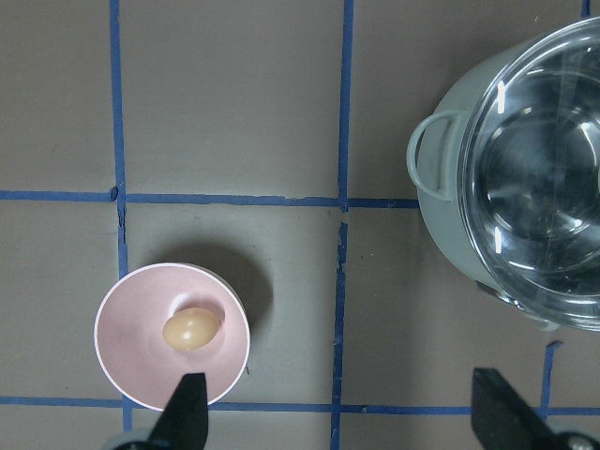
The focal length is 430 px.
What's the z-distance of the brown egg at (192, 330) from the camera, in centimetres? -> Approximately 44.6 centimetres.
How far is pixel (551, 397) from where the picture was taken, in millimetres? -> Approximately 497 millimetres.
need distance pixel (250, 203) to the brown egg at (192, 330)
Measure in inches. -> Approximately 5.7 inches.
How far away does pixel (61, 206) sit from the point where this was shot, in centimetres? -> Approximately 46.8 centimetres.
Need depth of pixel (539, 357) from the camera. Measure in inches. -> Approximately 19.3 inches.
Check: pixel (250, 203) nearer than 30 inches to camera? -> Yes.
